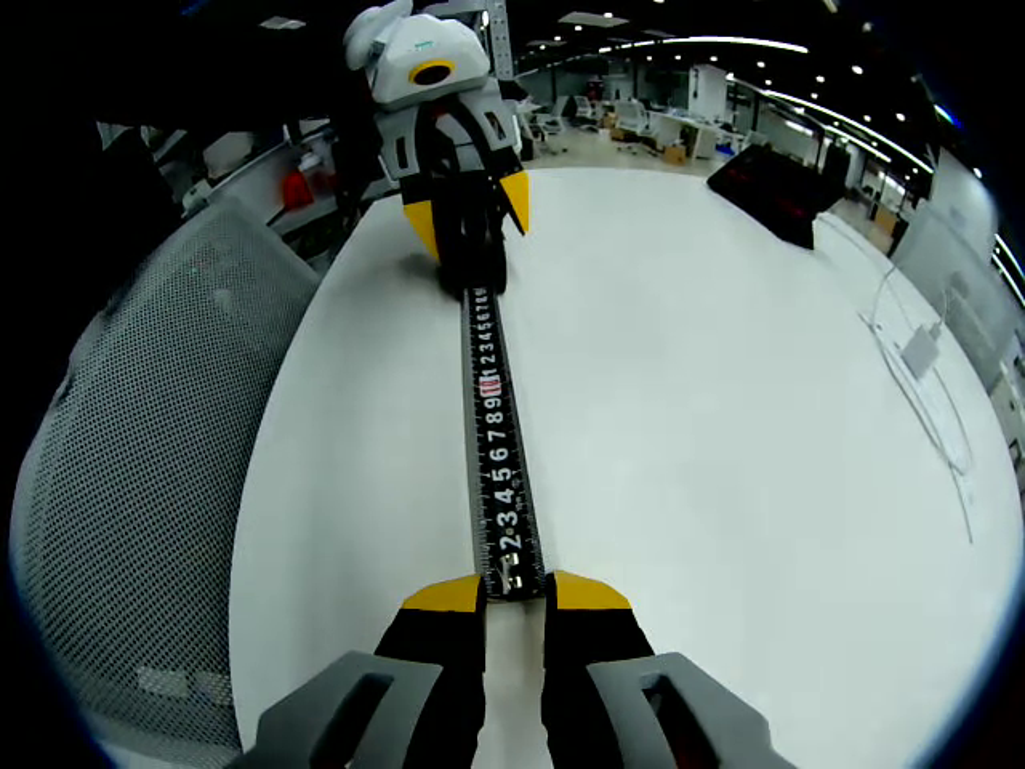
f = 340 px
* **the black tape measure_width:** 0.9 inches.
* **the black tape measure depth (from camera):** 4.7 inches.
